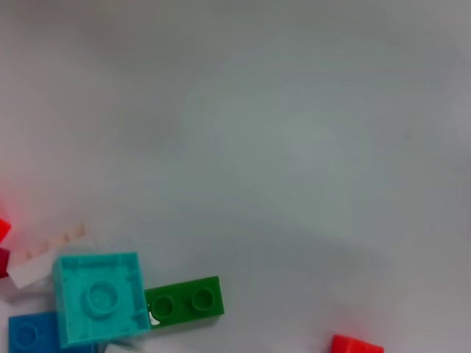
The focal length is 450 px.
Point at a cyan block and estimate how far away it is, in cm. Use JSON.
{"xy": [99, 298], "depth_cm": 17.2}
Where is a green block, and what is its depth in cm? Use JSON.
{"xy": [184, 301], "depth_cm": 18.1}
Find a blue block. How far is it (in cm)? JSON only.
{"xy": [29, 334], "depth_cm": 17.0}
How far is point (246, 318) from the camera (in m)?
0.191
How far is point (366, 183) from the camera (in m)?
0.213
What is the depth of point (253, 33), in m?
0.226
